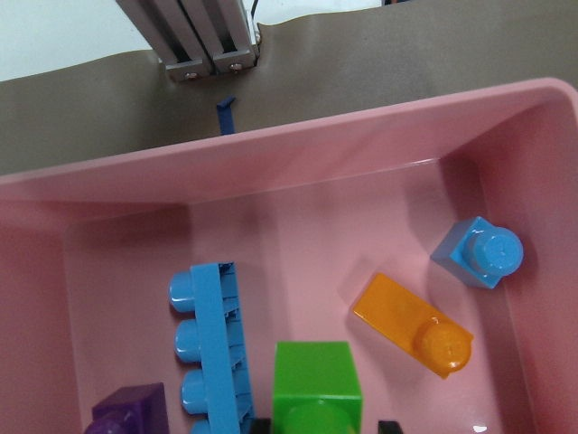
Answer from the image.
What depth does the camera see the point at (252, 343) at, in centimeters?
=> 28.8 centimeters.
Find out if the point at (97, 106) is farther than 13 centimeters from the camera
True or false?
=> True.
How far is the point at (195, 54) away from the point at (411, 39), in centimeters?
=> 15.6 centimeters.
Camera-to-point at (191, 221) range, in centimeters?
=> 30.0 centimeters.
